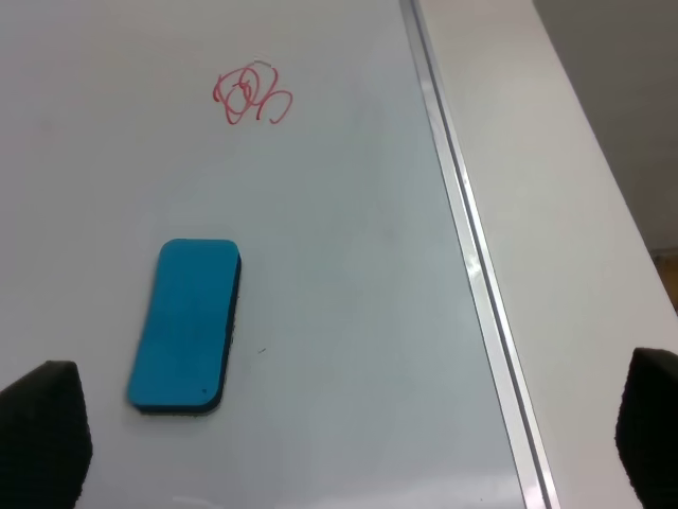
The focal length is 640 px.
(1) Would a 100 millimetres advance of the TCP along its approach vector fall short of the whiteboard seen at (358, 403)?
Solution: yes
